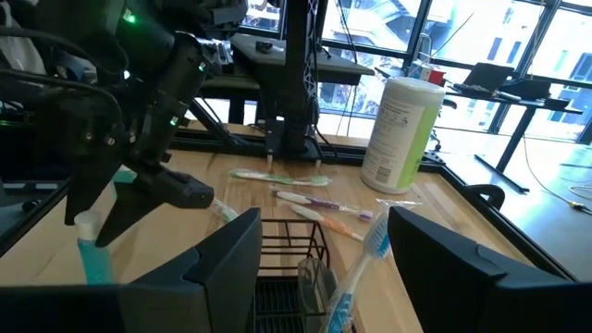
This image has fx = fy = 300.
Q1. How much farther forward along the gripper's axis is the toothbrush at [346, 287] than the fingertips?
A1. 7.5 centimeters

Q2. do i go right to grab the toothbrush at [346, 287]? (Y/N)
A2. Y

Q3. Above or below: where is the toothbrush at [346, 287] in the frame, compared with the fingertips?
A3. below

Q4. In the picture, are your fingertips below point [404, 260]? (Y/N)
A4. N

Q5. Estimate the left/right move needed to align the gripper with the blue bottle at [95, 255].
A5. left by 21.8 centimeters

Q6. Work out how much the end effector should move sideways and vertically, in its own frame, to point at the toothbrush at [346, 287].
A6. right by 2.1 centimeters, down by 10.1 centimeters

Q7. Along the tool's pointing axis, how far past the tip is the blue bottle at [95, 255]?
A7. 15.1 centimeters

